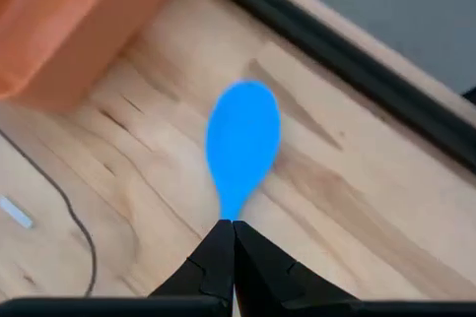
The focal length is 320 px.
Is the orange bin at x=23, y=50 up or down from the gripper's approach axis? up
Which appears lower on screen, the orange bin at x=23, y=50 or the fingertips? The fingertips
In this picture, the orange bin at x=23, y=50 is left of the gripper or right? left
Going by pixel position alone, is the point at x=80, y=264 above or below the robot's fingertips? Below
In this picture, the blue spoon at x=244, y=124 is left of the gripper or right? right
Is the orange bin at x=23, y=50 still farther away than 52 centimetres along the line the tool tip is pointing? Nope
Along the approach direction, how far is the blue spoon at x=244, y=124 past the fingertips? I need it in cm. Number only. 16.1
